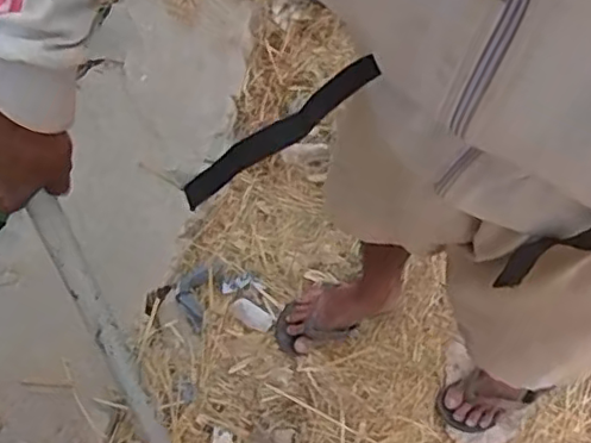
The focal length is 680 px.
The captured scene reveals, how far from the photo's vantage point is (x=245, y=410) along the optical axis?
1310mm

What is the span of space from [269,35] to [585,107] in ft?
4.343

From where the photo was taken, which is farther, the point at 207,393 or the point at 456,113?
the point at 207,393

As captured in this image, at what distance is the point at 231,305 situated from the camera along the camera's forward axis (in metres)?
1.379

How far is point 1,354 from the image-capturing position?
1269mm

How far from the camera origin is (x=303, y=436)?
1285 mm

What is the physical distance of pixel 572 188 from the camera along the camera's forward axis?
0.326 m

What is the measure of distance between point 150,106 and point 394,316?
0.679 m

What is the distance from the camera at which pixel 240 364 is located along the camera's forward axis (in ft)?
4.398

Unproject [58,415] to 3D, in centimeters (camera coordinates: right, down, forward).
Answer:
(-43.7, 35.7, 124.0)

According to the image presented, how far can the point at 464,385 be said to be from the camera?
1.304 meters

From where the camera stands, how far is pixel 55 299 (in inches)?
51.80

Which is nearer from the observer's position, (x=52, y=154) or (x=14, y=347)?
(x=52, y=154)

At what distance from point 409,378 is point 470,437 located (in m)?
0.155

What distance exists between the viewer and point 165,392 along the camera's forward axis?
1290 millimetres

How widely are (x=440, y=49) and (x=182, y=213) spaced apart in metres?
1.140

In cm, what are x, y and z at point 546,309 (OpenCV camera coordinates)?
(23.7, 8.3, 66.3)

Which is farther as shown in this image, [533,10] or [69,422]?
[69,422]

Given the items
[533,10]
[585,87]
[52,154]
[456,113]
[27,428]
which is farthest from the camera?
[27,428]

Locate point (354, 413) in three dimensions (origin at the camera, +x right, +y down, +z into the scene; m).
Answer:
(0.112, 0.365, 1.306)

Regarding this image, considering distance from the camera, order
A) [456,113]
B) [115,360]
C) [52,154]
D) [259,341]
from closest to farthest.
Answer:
[456,113] < [52,154] < [115,360] < [259,341]

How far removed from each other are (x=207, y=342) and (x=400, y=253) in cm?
42.4

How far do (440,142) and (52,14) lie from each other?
0.938 feet
